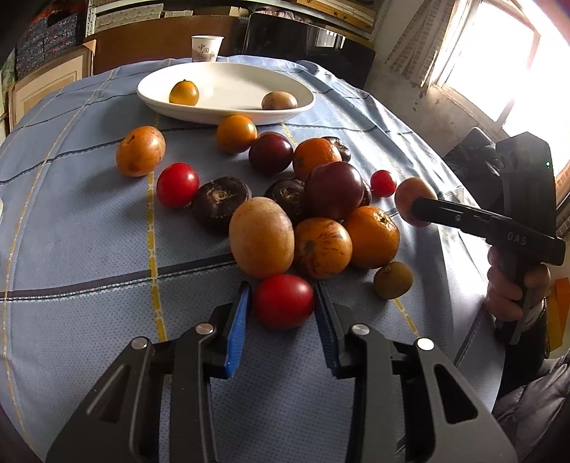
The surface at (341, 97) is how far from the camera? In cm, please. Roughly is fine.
39 cm
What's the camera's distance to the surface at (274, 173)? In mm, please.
188 mm
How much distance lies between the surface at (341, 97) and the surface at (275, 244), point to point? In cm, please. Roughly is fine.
43 cm
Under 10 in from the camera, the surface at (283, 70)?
no
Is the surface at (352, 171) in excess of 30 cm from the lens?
no
